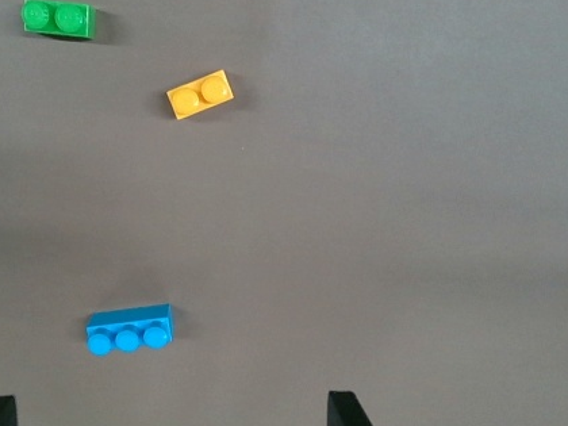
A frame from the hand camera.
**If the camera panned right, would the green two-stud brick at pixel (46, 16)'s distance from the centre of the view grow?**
yes

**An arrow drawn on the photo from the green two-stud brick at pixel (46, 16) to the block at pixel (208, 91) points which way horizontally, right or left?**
right

